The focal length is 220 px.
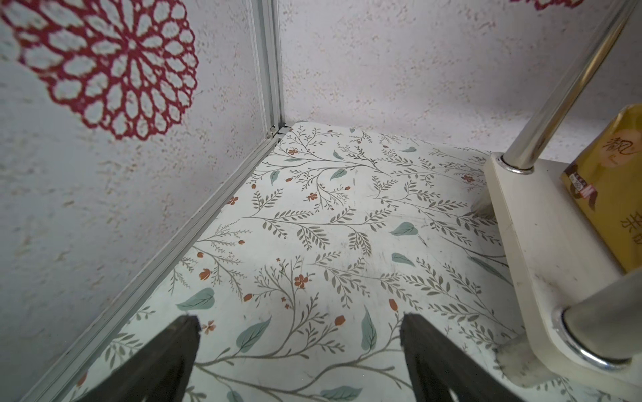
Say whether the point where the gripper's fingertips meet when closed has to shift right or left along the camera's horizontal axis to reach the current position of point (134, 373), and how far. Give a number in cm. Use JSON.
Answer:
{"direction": "left", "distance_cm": 4.7}

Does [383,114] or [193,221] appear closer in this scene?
[193,221]

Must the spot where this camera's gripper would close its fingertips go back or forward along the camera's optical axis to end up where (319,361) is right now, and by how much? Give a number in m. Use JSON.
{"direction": "forward", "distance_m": 0.074}

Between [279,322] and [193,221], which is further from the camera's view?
[193,221]

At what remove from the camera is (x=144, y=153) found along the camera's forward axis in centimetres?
25.3

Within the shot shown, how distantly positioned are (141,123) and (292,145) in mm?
208

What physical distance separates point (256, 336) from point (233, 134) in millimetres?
304

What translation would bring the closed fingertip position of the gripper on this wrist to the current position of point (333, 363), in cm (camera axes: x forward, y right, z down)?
(7.3, 2.1, 6.5)

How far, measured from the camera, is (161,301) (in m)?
0.20

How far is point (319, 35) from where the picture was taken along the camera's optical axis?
37.6 cm

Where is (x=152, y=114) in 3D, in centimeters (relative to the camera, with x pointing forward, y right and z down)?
(25.1, -17.0, -8.9)

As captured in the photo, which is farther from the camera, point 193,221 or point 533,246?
point 193,221

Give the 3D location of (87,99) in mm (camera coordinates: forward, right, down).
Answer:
(196, -190, -82)

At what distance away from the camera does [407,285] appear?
0.682 ft

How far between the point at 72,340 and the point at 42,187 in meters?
0.14

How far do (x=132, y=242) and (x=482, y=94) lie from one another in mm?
522

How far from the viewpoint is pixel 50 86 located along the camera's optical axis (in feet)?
0.57

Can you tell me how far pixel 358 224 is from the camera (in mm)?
259

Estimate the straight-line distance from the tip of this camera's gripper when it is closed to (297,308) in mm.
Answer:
108

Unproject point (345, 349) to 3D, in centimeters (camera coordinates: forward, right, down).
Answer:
(17.4, 3.2, 10.9)

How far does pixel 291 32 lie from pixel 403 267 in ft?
1.28

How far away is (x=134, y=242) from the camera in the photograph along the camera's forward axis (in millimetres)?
262

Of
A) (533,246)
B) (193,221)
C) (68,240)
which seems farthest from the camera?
(193,221)

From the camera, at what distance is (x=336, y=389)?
0.517 feet

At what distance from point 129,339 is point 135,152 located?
6.73 inches

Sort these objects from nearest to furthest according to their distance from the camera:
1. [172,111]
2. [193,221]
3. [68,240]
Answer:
[68,240]
[172,111]
[193,221]

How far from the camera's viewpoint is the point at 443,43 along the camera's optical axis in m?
0.33
